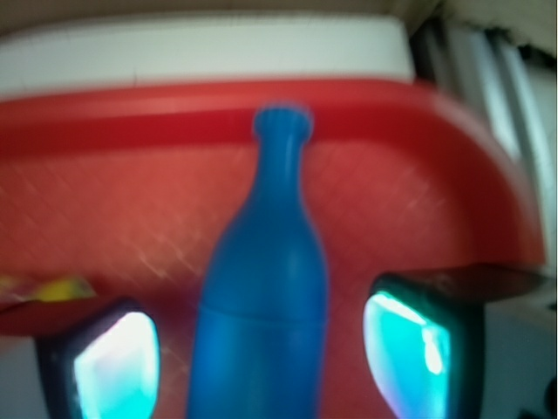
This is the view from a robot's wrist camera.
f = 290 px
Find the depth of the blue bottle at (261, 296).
Maybe 68 mm.

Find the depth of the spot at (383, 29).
Maybe 114 mm.

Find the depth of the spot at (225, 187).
Maybe 95 mm.

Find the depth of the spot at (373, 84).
Maybe 91 mm.

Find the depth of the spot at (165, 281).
Maybe 89 mm.

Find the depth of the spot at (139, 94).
Maybe 83 mm.

